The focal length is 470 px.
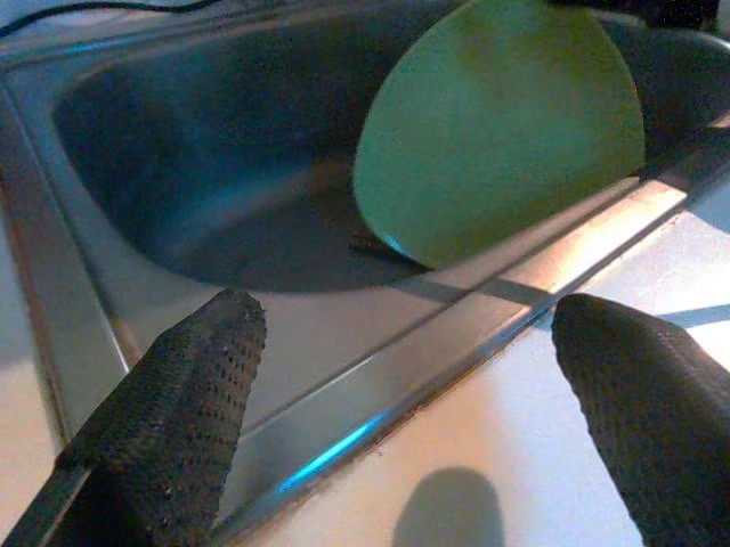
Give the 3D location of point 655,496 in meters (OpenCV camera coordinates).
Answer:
(0.043, 0.033, 0.068)

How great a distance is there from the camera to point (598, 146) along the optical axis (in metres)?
0.303

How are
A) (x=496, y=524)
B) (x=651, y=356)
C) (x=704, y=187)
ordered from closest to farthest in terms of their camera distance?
(x=651, y=356), (x=496, y=524), (x=704, y=187)

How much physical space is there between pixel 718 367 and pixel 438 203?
263 mm

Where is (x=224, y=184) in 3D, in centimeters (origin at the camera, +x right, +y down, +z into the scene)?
(-14.0, -9.3, 44.8)

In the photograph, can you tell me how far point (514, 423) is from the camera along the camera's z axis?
5.13 inches

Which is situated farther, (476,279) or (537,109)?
(537,109)

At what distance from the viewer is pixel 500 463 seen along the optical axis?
0.123 m

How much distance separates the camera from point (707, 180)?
0.696 feet

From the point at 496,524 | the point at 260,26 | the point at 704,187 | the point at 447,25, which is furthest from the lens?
the point at 260,26

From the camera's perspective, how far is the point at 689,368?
0.066 m

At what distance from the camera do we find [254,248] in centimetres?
43.1

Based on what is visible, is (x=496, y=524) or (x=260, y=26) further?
(x=260, y=26)

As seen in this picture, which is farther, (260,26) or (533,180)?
(260,26)

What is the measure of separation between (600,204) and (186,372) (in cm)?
19.0

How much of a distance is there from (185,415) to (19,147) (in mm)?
263

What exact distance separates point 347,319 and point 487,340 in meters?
0.046

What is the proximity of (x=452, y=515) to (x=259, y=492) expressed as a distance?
4.8 cm

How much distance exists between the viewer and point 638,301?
16.1 cm

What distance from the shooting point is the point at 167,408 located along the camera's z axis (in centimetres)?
6.2

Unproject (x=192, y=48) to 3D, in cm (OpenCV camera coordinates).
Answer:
(-14.6, -19.3, 38.0)

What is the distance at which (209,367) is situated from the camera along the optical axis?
0.074 meters

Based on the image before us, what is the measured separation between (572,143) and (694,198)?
113 mm
